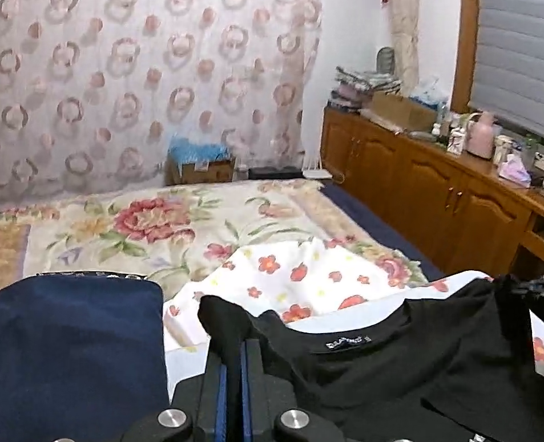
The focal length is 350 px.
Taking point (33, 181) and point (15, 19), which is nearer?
point (15, 19)

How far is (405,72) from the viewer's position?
1966mm

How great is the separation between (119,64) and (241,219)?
1159 millimetres

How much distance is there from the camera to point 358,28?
2.089 metres

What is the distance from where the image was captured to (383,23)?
208.0 centimetres

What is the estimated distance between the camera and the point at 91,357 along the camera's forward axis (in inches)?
7.29

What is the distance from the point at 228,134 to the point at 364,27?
1.218 meters

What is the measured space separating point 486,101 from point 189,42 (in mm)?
1662

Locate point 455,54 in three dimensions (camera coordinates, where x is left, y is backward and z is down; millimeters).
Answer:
(-1084, -1703, -1000)

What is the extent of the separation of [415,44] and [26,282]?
2336 millimetres

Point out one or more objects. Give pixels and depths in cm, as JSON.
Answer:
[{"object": "black T-shirt", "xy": [386, 372], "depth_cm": 29.0}, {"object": "navy garment", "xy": [55, 349], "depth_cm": 18.3}, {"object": "bed", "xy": [186, 224], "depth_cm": 112.1}]

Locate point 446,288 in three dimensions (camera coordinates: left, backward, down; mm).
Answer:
(-260, -470, 92)

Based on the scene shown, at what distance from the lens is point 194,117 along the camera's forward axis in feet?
6.315

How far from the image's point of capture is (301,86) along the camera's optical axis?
2088 millimetres

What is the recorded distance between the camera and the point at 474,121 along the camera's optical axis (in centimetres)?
156.9

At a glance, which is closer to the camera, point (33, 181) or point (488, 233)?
point (488, 233)

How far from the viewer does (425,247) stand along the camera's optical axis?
166.2cm

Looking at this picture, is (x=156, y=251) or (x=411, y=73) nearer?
(x=156, y=251)
